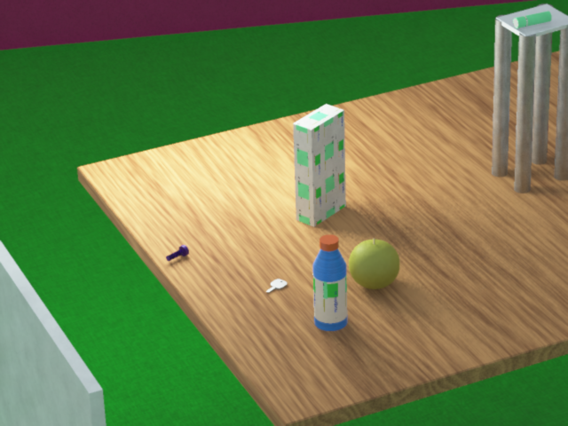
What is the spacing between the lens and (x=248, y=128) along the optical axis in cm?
375.7

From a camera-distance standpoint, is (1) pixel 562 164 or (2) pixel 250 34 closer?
(1) pixel 562 164

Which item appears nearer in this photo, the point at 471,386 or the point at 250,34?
the point at 471,386

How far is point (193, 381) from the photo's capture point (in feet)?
14.28

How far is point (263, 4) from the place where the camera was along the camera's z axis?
5.94m

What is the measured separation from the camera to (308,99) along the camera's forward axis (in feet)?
18.15

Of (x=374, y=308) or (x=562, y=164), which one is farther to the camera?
(x=562, y=164)

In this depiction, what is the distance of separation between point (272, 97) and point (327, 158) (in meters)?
2.17

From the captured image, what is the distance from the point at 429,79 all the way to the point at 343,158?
7.312ft

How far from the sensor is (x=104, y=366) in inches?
173.81

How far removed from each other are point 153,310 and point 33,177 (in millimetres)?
749

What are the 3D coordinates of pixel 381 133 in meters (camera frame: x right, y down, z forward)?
(0.184, -0.150, 3.721)

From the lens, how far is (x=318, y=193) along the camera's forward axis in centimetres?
340.3

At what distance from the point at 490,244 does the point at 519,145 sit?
0.693 ft

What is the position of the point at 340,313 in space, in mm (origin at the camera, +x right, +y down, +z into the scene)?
(90, 160, 3129)

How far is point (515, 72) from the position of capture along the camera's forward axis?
3931 millimetres

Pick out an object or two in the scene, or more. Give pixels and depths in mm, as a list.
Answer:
- battery (532,19): 3378 mm

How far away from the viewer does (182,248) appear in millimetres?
3347
